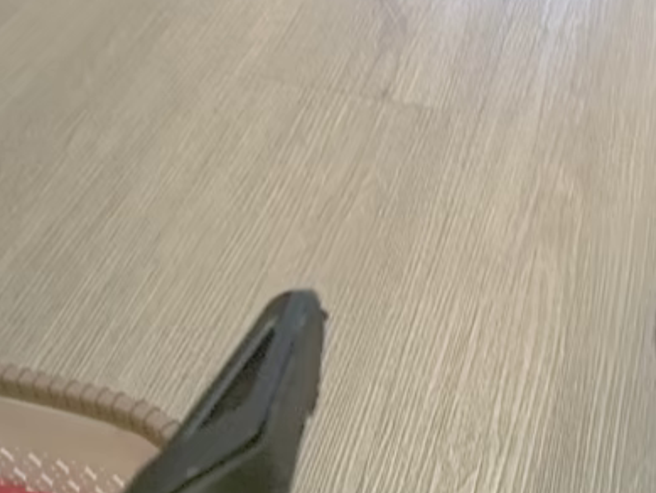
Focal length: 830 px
closest to lens, the surface at (493, 455) or the surface at (51, 480): The surface at (51, 480).
the surface at (473, 232) depth (from camera): 55.5 centimetres.
the surface at (555, 173) z-depth: 58.4 centimetres.
depth to the surface at (22, 465): 36.2 centimetres.
distance from camera to the surface at (607, 362): 48.3 centimetres.
the surface at (34, 178) camera depth: 61.9 centimetres.
